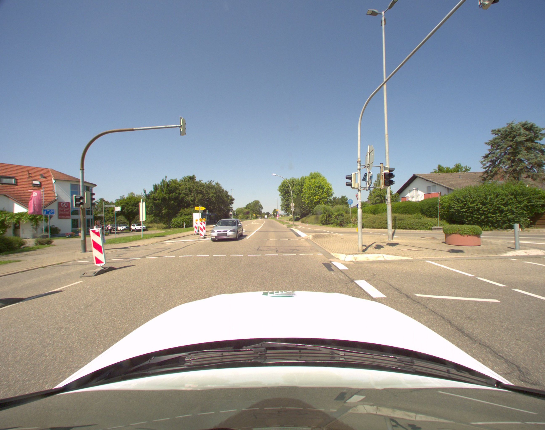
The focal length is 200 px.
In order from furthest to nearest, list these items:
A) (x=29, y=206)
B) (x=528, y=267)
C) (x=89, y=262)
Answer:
(x=29, y=206) → (x=89, y=262) → (x=528, y=267)

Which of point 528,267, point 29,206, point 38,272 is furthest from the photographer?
point 29,206

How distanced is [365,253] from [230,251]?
17.6 ft

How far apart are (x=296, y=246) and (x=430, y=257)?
5.30m

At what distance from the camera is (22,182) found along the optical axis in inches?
1082

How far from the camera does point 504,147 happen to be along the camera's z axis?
15.8 meters

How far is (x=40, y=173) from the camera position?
30055 mm

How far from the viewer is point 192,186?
137 ft

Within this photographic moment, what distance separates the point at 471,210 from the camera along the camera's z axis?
14.6m

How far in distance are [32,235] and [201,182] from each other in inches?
1144

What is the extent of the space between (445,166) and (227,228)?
200 ft

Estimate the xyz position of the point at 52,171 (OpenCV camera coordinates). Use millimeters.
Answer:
(-34130, -6405, 31092)

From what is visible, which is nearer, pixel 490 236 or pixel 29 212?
pixel 490 236

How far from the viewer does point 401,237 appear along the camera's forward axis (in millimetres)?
12641

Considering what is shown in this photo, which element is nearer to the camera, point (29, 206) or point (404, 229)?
point (404, 229)

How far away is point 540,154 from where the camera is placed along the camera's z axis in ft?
50.5

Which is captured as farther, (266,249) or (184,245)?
(184,245)

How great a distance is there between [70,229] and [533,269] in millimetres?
44445

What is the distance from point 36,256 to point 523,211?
27.8 meters

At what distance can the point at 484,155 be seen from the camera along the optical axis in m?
17.7

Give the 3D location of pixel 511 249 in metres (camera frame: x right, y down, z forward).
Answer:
(8.40, 1.27, 7.29)

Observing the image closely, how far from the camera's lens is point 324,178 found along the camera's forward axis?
56.5m

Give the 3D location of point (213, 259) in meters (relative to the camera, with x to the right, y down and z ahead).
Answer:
(-2.19, 1.59, 7.13)
